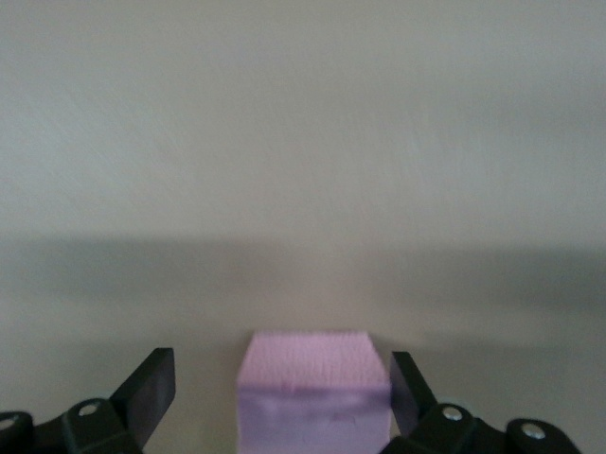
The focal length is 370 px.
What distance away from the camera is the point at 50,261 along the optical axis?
194 mm

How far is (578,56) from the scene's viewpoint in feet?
0.61

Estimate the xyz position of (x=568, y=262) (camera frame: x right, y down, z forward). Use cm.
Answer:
(14.1, 1.7, 19.5)

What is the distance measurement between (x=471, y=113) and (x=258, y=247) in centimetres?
13.1

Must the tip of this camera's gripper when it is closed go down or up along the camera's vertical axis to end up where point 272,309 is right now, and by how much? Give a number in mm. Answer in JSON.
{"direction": "up", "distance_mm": 20}

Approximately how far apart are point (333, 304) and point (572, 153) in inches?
5.84

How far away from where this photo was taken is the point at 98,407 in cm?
10.5

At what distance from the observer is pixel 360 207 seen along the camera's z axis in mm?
193

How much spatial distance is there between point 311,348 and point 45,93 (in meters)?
0.19

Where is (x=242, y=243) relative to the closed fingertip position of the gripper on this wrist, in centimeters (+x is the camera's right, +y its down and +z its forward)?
(-2.3, -5.6, 3.0)

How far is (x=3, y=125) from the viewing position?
18.7 centimetres

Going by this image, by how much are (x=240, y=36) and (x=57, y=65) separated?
0.10 metres

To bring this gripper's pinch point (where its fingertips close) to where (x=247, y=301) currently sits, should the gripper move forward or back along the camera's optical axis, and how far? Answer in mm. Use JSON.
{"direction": "forward", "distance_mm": 32}

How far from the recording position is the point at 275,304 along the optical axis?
0.645 feet

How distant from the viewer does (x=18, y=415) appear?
10.0cm

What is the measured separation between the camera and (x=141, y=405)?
121 millimetres

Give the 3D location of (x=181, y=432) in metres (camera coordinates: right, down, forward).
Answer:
(-0.069, 0.112, 0.202)

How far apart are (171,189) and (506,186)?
0.18 metres

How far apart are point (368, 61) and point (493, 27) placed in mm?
66

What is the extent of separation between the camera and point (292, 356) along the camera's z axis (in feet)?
0.57

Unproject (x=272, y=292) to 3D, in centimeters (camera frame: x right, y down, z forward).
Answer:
(-1.8, 3.3, 19.6)

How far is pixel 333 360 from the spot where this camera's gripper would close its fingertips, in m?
0.02
